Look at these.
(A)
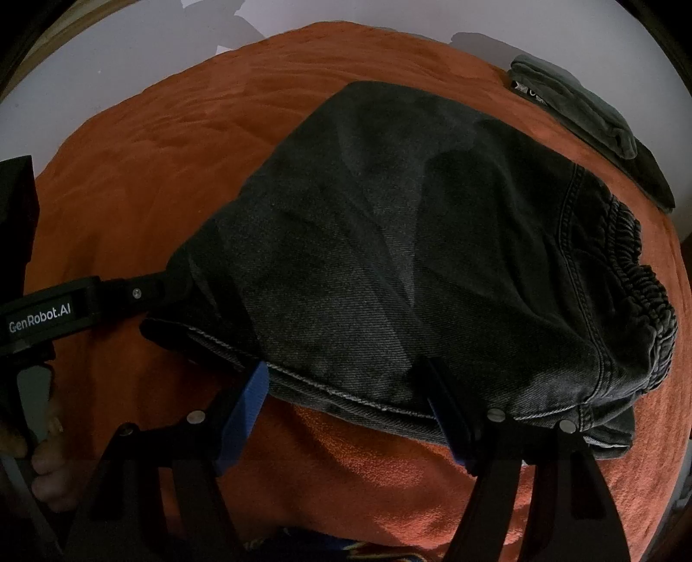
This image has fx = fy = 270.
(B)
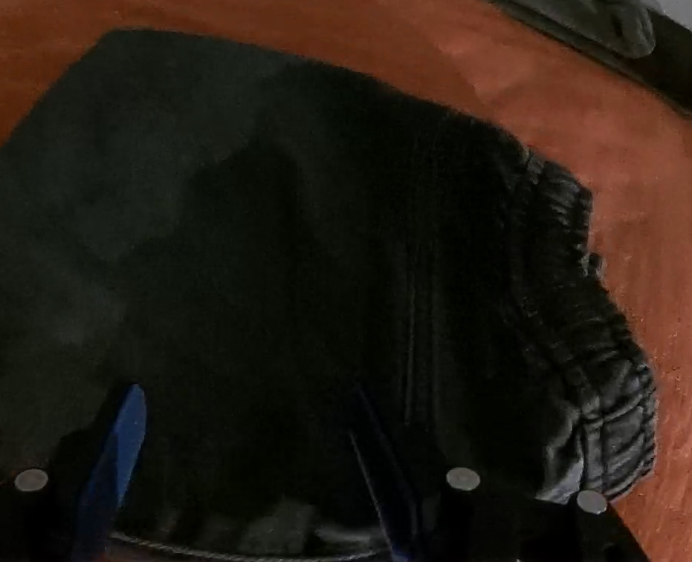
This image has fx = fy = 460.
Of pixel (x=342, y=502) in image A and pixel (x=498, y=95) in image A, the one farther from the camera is pixel (x=498, y=95) in image A.
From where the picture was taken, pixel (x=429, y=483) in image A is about 4.9 inches away.
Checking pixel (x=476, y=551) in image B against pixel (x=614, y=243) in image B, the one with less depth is pixel (x=476, y=551) in image B.
